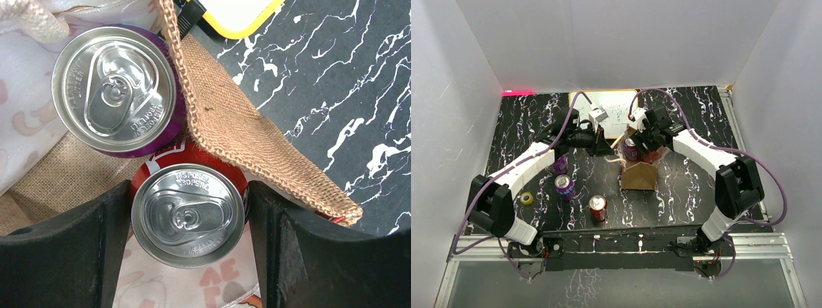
Which is nearer to the fingers' tips: the purple can at (114,89) or the red can at (187,215)? -> The red can
